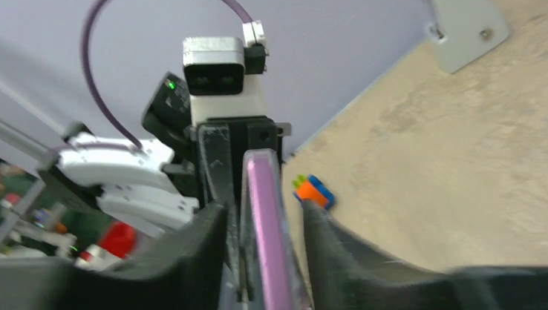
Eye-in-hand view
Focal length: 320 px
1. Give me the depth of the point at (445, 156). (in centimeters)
49.7 centimeters
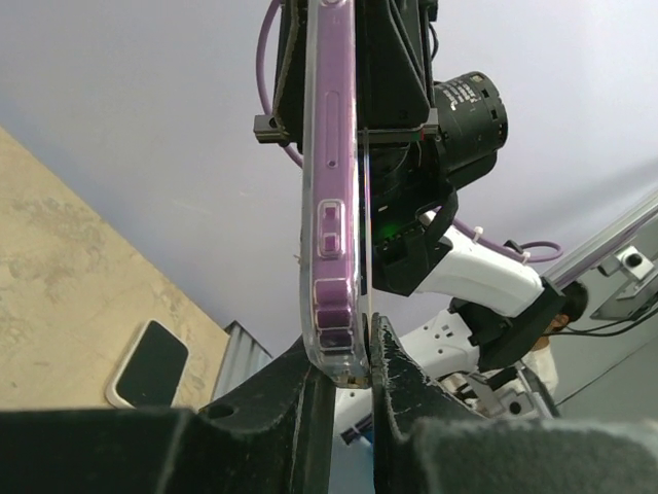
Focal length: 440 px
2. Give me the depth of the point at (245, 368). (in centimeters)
72.8 centimeters
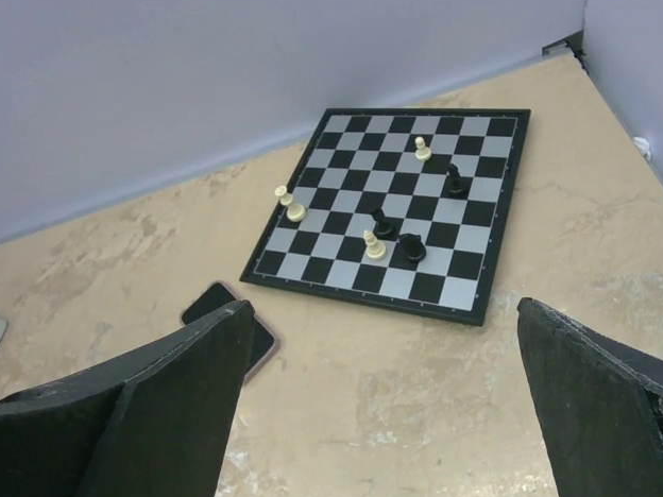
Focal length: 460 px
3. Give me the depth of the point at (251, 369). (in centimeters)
55.1 centimeters
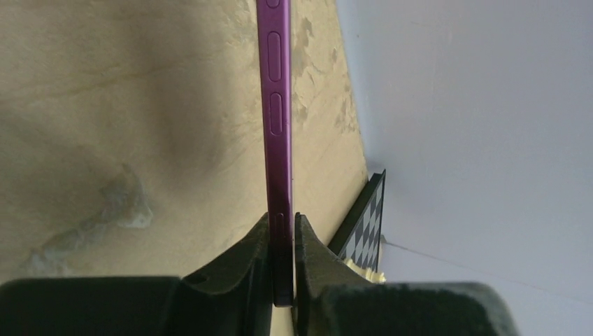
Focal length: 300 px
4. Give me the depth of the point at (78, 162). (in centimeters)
11.4 centimeters
